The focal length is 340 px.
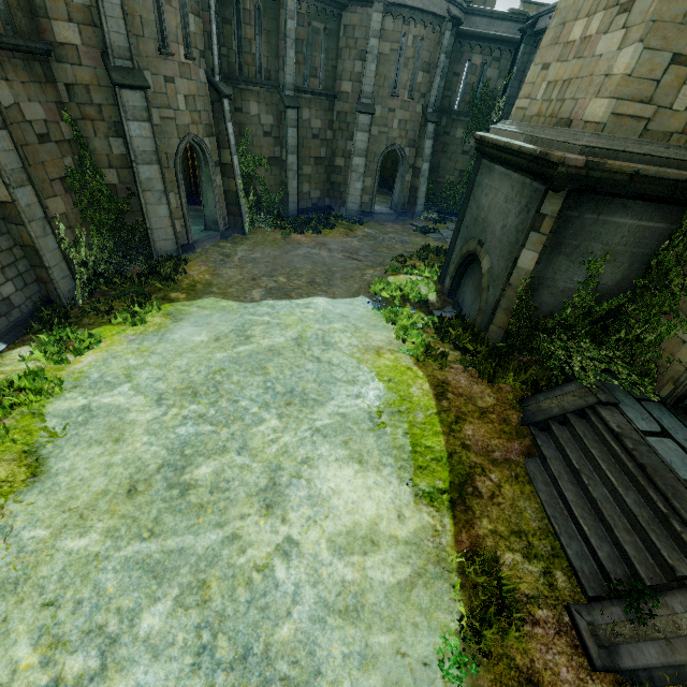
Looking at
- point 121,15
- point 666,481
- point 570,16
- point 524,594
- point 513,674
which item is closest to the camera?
point 513,674

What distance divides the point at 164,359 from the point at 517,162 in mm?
9447

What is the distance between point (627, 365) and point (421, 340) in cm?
484

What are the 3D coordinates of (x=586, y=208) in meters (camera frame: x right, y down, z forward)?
(5.08, -2.82, 7.18)

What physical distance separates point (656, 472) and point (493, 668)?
4.12 m

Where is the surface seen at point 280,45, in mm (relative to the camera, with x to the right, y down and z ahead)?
(-2785, -13211, 15234)

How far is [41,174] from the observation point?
9.19 meters

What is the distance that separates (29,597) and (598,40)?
13.0m

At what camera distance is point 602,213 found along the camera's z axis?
23.7 ft

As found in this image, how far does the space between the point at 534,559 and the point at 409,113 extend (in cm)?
2118

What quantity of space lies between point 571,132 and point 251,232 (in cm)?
1307

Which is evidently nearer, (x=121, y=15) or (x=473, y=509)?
(x=473, y=509)

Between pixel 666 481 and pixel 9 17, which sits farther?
pixel 9 17

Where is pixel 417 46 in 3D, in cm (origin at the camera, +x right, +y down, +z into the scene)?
(371, -1496, 1731)

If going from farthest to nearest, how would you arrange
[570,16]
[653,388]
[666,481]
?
1. [570,16]
2. [653,388]
3. [666,481]

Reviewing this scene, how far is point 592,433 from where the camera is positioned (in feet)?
22.2

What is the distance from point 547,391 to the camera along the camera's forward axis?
770 centimetres

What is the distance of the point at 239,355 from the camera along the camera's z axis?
8109 millimetres

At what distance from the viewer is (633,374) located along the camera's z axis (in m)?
8.00

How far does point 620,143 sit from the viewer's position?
652cm

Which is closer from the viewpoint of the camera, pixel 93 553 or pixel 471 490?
pixel 93 553

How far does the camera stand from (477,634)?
4516 millimetres

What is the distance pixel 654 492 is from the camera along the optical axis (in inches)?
218
